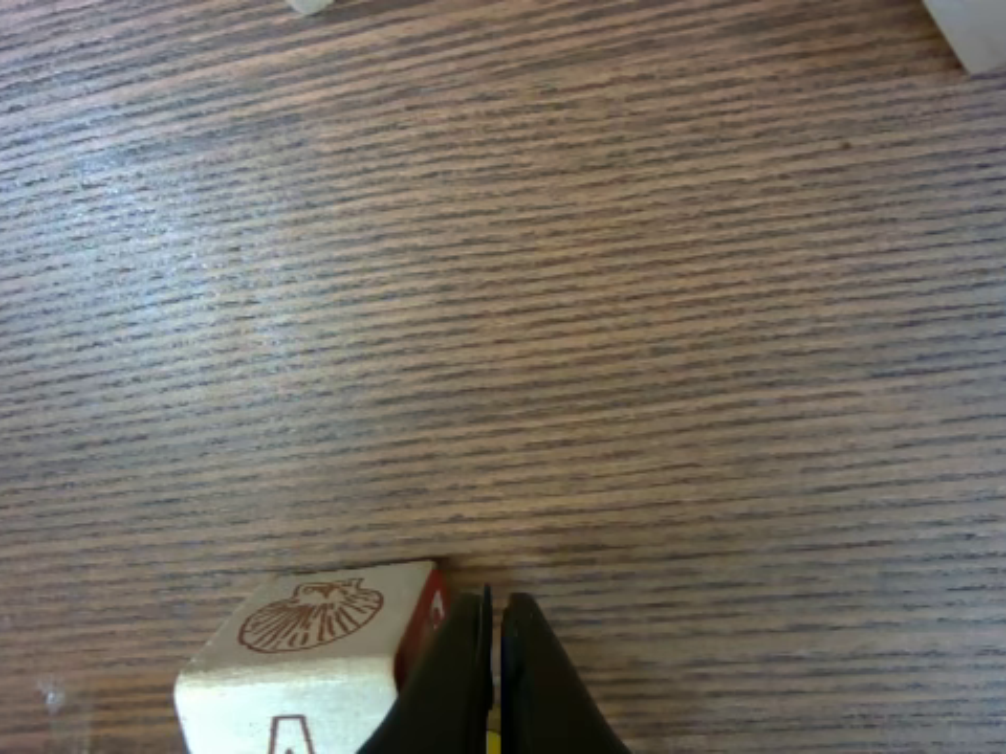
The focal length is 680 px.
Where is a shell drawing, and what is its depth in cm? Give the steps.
Pixel: (302, 621)
Edges: (239, 633), (382, 597)
Size in pixels = sqrt((382 - 239)^2 + (633 - 597)^2) = 147 px
Physical size: about 2.0 cm
Depth = focal length * physical size / size in pixels = 680 * 2.0 / 147 = 9.3 cm
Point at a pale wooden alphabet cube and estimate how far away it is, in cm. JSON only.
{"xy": [288, 683], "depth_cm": 8.4}
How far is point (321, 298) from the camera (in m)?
0.106
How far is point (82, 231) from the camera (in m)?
0.108
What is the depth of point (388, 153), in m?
0.100
